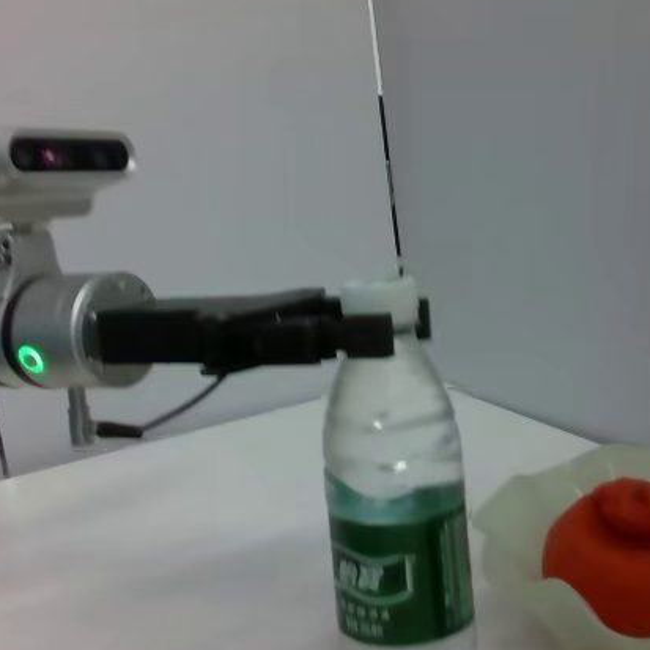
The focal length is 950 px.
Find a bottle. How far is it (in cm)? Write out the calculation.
Position in the image: (391, 438)
Endpoints: (325, 490), (464, 480)
Span in the image = √((464 − 325)² + (490 − 480)²) = 139 px
True span ≈ 6.2 cm
Distance from the camera = focal length × true span ÷ span in the image = 950 × 6.2 ÷ 139 = 42.4 cm
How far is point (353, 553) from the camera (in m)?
0.420
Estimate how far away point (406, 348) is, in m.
0.416
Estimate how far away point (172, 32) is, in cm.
86.2
